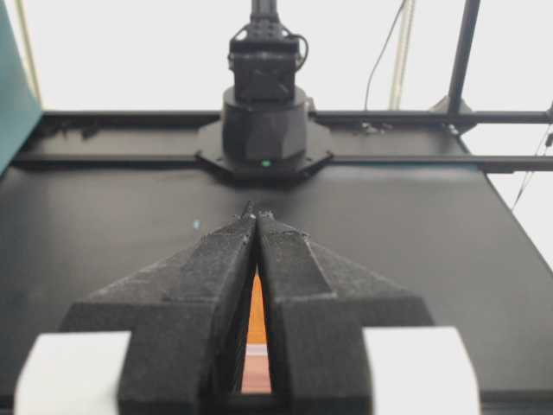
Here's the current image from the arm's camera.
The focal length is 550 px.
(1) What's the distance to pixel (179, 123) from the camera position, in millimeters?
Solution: 851 mm or so.
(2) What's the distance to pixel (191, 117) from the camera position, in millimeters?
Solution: 850 mm or so.
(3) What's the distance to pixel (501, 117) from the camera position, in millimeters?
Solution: 875 mm or so.
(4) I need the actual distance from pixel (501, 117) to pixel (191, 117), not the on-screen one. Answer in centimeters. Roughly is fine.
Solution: Straight line: 49 cm.
